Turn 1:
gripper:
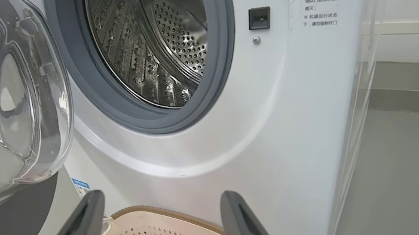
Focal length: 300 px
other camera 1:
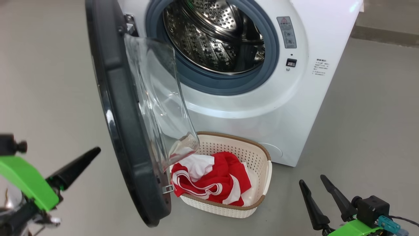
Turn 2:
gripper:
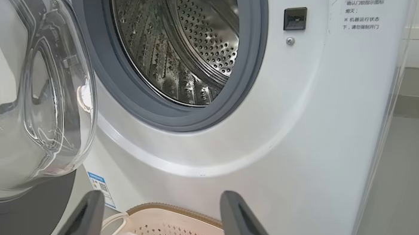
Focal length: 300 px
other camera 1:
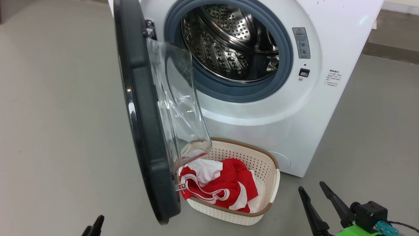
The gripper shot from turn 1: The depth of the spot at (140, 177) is 57.7 cm.
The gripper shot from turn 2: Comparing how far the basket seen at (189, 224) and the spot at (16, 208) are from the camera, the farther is the basket seen at (189, 224).
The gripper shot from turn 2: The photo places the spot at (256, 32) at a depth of 38.1 cm.
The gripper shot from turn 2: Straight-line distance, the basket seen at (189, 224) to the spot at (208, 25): 47.6 cm.
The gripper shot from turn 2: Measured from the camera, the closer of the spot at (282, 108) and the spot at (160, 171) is the spot at (282, 108).
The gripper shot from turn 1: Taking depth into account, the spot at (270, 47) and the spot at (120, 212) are 43.9 cm apart.
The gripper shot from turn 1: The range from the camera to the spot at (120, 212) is 58.6 cm.
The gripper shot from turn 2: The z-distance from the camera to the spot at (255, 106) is 43.1 cm.
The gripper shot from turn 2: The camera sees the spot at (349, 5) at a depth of 31.2 cm.
